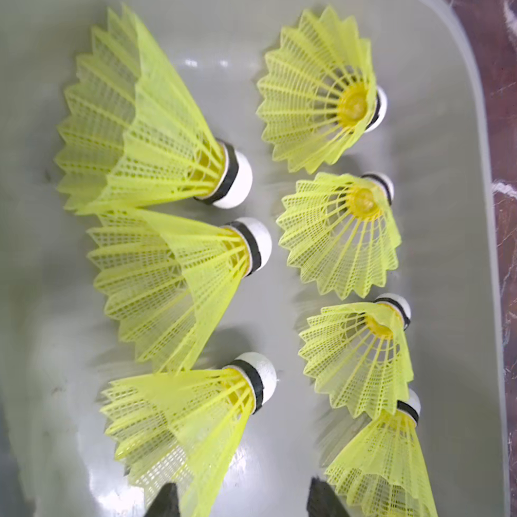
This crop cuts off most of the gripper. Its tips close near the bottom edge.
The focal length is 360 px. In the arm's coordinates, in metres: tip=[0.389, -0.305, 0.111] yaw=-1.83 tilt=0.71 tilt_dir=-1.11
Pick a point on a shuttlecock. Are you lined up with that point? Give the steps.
Shuttlecock: pixel (176, 430)
Where the gripper would land if lowered straight down: (190, 447)
Offset right in the picture ~ -0.005 m
Offset up in the picture ~ 0.007 m
Picture right, in the arm's axes = (cos(yaw), sin(yaw)) = (cos(-1.83), sin(-1.83)) = (-0.256, -0.967)
Picture up, in the arm's axes = (-sin(yaw), cos(yaw)) = (0.967, -0.256)
Move = offset right * picture right + offset up * picture up = -0.005 * (-0.256, -0.967) + 0.007 * (0.967, -0.256) = (0.008, 0.003) m
New position = tip + move = (0.389, -0.305) + (0.008, 0.003) = (0.397, -0.302) m
Distance to move = sqrt(0.008**2 + 0.003**2) = 0.009 m
Lined up (within 0.02 m)? 0.009 < 0.02, so yes
